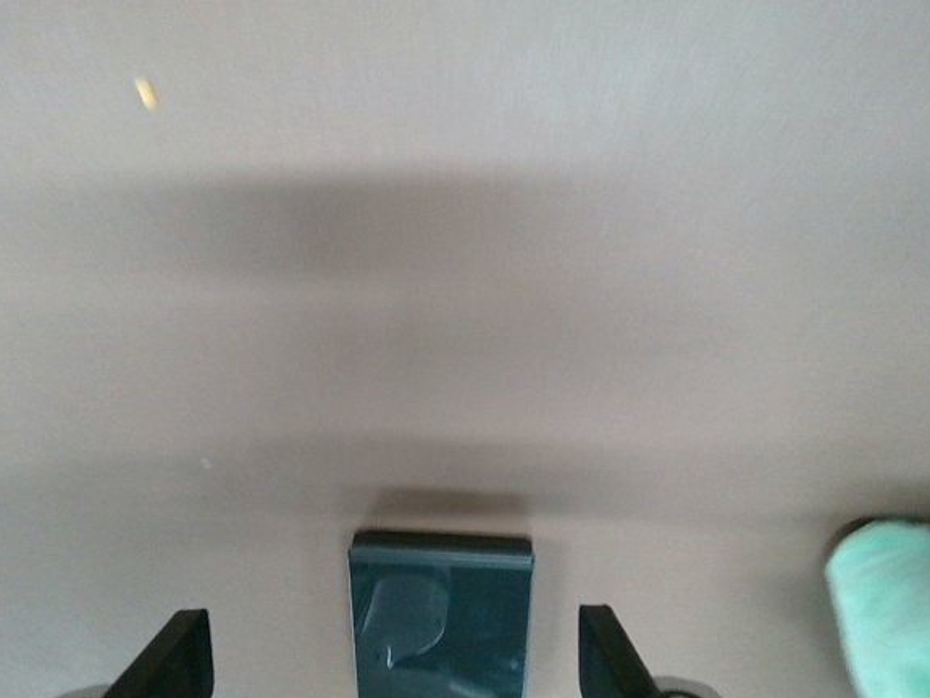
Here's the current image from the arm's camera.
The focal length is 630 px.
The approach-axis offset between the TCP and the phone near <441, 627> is 7.7 cm.
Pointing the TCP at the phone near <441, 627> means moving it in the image down.
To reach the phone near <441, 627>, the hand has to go right.
